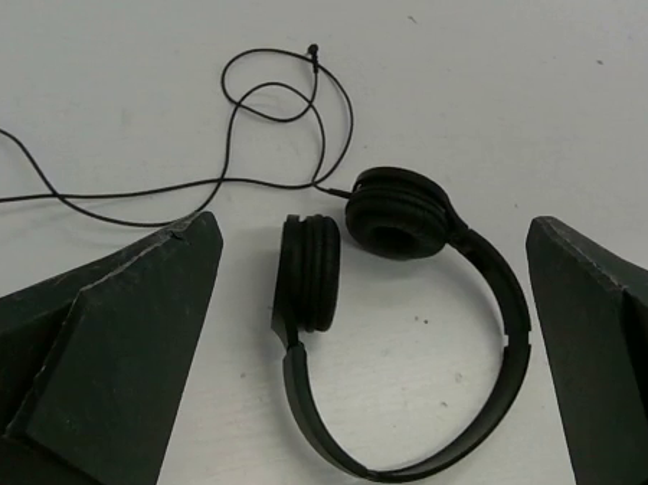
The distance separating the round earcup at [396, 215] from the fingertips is 20.0cm.
